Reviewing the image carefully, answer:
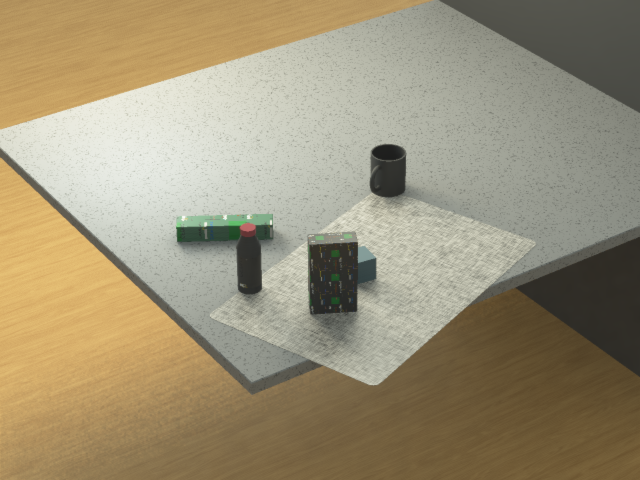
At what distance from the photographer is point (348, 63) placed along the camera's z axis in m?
4.229

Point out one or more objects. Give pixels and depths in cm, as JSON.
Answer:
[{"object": "mug", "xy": [388, 170], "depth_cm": 364.8}, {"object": "box", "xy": [333, 273], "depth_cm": 326.7}]

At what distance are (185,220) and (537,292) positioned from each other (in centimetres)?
135.1

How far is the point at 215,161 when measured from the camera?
3822 millimetres

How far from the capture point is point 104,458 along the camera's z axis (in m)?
4.056

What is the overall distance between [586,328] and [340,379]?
2.163ft

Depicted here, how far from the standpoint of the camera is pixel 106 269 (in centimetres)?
474.4

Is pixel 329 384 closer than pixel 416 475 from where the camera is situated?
No

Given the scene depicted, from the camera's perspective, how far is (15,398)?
4254 mm

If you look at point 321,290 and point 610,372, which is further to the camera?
point 610,372

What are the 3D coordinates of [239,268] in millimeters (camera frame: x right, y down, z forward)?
(-157, 56, 3351)

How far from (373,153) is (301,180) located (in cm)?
17.6

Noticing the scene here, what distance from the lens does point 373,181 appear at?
363.3 cm

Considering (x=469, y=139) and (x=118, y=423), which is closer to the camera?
(x=469, y=139)

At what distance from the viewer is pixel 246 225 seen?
130.88 inches

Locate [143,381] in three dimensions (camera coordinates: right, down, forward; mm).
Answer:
(-442, 354, 4310)

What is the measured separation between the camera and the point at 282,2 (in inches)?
245.23

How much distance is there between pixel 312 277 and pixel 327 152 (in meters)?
0.644
